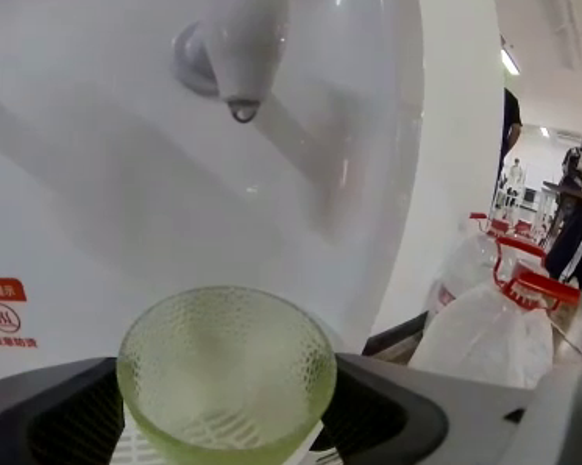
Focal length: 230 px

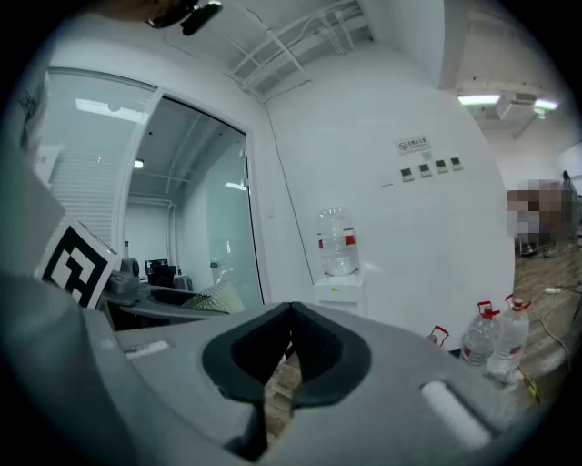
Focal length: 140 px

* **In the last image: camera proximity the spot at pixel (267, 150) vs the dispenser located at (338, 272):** dispenser located at (338, 272)
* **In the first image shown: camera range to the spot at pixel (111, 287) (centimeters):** 8.3
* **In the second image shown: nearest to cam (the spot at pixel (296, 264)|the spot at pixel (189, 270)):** spot at pixel (296, 264)
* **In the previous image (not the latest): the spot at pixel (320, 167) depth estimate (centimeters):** 11.7
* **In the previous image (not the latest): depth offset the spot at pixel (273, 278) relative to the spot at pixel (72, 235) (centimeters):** 5.6
